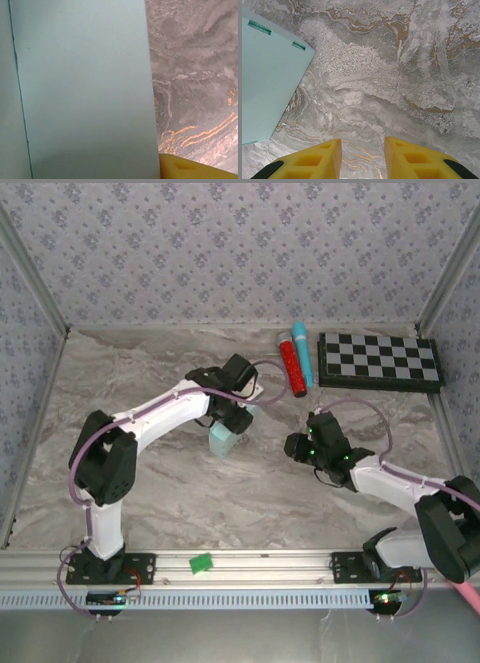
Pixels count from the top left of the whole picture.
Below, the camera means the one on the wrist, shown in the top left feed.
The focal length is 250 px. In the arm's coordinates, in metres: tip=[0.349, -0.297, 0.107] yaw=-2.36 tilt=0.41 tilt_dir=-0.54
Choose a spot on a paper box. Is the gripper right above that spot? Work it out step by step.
Paper box: at (79, 81)
Going straight down, the gripper lands at: (98, 168)
Gap right in the picture ≈ -0.002 m
Gap up in the picture ≈ 0.035 m
Picture right, in the arm's axes = (cos(yaw), sin(yaw)) = (cos(-2.36), sin(-2.36)) = (-0.710, -0.704)
Picture up, in the arm's axes = (-sin(yaw), cos(yaw)) = (0.704, -0.710)
Move = gap right × picture right + gap up × picture up = -0.002 × (-0.710, -0.704) + 0.035 × (0.704, -0.710) = (0.026, -0.023) m
Goal = tip + move = (0.349, -0.297) + (0.026, -0.023) = (0.375, -0.320) m
Distance to move = √(0.026² + (-0.023)²) = 0.035 m
Lined up (within 0.02 m)? 0.035 ≥ 0.02, so no
